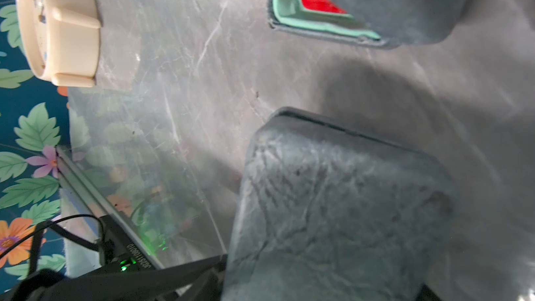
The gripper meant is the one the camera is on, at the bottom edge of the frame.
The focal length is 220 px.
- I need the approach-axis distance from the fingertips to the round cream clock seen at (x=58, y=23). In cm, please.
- Around 18.1 cm.
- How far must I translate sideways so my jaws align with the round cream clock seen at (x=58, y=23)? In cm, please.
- 23.5 cm to the left.
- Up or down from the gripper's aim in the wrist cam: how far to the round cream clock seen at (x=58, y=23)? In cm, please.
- 10.2 cm up.
